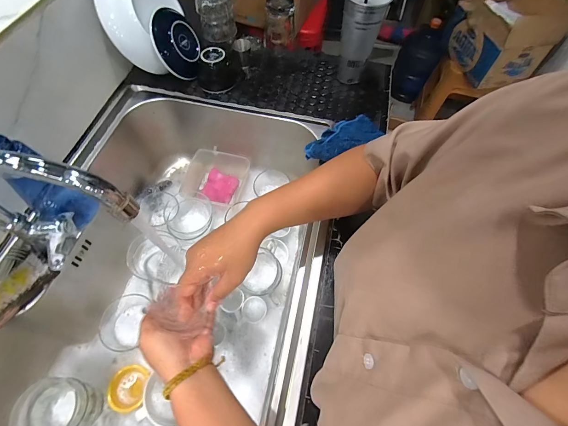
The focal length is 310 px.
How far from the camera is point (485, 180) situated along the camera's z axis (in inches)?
8.95

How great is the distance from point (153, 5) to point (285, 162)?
435mm

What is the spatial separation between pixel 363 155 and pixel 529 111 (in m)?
0.202

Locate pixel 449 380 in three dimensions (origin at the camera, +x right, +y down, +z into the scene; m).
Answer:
(0.099, 0.100, 0.189)

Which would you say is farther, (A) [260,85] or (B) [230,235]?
(A) [260,85]

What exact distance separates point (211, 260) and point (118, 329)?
34.5cm

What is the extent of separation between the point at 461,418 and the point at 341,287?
16.2cm

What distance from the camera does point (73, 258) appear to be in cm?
51.8

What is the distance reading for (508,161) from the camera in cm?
22.1

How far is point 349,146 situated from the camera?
1.896 feet

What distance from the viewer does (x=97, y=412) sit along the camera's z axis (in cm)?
56.1

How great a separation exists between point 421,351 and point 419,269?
0.057 meters

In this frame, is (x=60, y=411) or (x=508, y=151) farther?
(x=60, y=411)

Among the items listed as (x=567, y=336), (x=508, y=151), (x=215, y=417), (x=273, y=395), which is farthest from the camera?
(x=273, y=395)

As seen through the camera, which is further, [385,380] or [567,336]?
[385,380]

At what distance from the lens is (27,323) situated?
499 mm

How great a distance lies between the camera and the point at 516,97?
0.777 feet

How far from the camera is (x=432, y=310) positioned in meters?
0.220

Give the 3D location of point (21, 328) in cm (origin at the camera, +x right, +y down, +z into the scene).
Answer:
(-40.9, 17.9, 49.2)

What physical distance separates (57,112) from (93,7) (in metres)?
0.208

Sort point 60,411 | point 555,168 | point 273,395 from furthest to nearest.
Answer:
point 60,411 → point 273,395 → point 555,168

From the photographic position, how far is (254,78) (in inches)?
26.42

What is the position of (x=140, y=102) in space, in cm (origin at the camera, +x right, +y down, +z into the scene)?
(-31.6, -24.4, 66.0)
